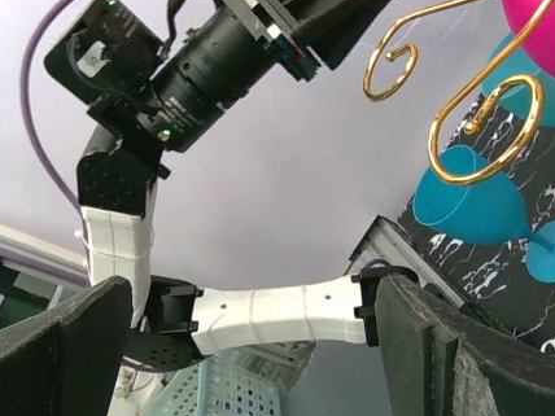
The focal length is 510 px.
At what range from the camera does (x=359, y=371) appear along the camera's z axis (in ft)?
2.463

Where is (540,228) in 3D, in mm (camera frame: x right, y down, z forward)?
(297, 24, 571)

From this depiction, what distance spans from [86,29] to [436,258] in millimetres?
541

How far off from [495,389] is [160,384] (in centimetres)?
141.5

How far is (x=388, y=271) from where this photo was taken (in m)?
0.564

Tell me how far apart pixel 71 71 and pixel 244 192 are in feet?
1.561

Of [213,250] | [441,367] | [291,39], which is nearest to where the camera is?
[441,367]

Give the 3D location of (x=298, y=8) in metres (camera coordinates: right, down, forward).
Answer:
(0.014, -0.135, 0.349)

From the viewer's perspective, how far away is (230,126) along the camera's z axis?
2.539 ft

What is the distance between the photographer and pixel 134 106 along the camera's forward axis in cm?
37.7

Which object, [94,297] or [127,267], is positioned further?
[127,267]

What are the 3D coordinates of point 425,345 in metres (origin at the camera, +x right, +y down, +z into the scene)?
(0.030, 0.028, 0.103)

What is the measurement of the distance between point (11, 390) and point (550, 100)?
0.493 metres

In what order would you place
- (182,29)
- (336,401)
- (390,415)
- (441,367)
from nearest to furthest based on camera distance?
(441,367), (390,415), (182,29), (336,401)

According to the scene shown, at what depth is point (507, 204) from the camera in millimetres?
468

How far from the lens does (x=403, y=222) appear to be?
815 mm

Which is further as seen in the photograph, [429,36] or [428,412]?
[429,36]

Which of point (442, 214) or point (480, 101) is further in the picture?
point (480, 101)

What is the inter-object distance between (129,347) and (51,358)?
0.503m

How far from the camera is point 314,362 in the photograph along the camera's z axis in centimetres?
87.2

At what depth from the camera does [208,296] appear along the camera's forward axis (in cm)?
58.7

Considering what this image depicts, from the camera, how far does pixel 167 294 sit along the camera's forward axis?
59.3 centimetres

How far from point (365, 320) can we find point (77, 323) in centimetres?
45.2
